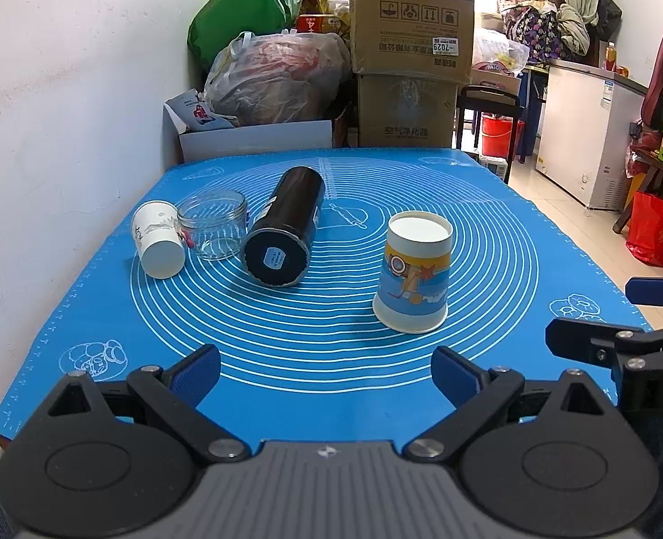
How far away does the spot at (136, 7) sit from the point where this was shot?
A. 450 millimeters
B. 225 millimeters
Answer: A
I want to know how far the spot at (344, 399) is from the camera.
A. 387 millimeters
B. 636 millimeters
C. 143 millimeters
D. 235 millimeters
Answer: D
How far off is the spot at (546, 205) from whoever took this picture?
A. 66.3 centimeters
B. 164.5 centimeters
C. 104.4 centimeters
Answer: B
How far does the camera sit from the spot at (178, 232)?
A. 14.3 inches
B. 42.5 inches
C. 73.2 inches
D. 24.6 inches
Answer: A
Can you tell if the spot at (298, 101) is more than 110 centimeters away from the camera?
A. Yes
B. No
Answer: B
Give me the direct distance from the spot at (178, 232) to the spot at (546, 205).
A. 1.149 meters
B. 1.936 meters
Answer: B
